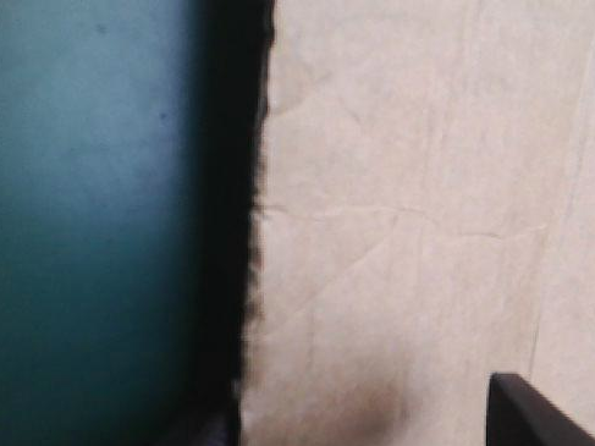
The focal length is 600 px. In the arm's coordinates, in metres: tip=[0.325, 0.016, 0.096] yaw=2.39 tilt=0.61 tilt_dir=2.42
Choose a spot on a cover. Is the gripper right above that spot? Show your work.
Cover: pixel (401, 281)
Spot straight below the gripper: (344, 403)
Error right in the picture ≈ 0.016 m
Error up in the picture ≈ 0.022 m
Picture right, in the arm's axes = (cos(yaw), sin(yaw)) = (cos(2.39), sin(2.39)) = (-0.731, 0.683)
Picture up, in the arm's axes = (-sin(yaw), cos(yaw)) = (-0.683, -0.731)
Move = error right × picture right + error up × picture up = 0.016 × (-0.731, 0.683) + 0.022 × (-0.683, -0.731) = (-0.027, -0.005) m
Goal = tip + move = (0.325, 0.016) + (-0.027, -0.005) = (0.298, 0.011) m
Length of the move = √((-0.027)² + (-0.005)²) = 0.027 m
Lined up (within 0.02 m)? 0.027 ≥ 0.02, so no
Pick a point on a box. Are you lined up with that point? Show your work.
Box: pixel (401, 183)
Spot straight below the gripper: (344, 403)
Error right in the picture ≈ 0.016 m
Error up in the picture ≈ 0.044 m
Picture right, in the arm's axes = (cos(yaw), sin(yaw)) = (cos(2.39), sin(2.39)) = (-0.731, 0.683)
Picture up, in the arm's axes = (-sin(yaw), cos(yaw)) = (-0.683, -0.731)
Move = error right × picture right + error up × picture up = 0.016 × (-0.731, 0.683) + 0.044 × (-0.683, -0.731) = (-0.042, -0.021) m
Goal = tip + move = (0.325, 0.016) + (-0.042, -0.021) = (0.283, -0.005) m
Length of the move = √((-0.042)² + (-0.021)²) = 0.047 m
Lined up (within 0.02 m)? 0.047 ≥ 0.02, so no
